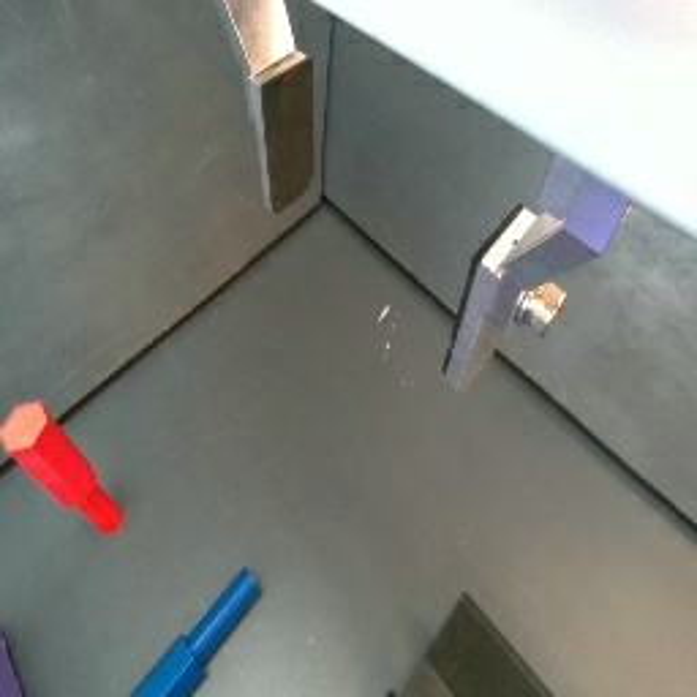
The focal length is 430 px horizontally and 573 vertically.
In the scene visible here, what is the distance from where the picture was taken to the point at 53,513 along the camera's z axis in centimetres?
29.6

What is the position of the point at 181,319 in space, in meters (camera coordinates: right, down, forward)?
(-0.140, -0.021, 0.373)

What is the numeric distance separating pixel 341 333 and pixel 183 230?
5.88 inches

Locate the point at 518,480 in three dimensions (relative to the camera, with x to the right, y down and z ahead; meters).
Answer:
(0.129, 0.070, 0.306)

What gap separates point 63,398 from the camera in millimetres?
322

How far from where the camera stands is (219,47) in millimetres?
365

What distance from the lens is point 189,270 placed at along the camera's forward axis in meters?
0.365

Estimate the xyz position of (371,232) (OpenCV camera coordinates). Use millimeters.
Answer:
(30, -86, 411)

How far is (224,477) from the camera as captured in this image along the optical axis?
30.7 cm

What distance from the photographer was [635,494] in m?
0.301

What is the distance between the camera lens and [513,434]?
323 mm

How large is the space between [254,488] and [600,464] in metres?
0.253

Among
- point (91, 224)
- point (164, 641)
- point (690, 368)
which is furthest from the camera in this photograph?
point (91, 224)

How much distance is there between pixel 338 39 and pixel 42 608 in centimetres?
43.7

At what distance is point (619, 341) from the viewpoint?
0.307 meters

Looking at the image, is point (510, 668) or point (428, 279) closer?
point (510, 668)

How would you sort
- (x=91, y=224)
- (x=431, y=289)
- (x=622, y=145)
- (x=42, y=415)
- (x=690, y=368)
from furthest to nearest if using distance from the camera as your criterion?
(x=431, y=289), (x=91, y=224), (x=690, y=368), (x=42, y=415), (x=622, y=145)

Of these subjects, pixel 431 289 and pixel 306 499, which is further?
pixel 431 289

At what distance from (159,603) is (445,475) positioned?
0.663ft

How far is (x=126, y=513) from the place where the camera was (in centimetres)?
29.6

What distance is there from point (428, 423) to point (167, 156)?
267 mm

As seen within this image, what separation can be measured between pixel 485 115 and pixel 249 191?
21.2cm

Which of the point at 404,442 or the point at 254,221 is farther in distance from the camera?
the point at 254,221
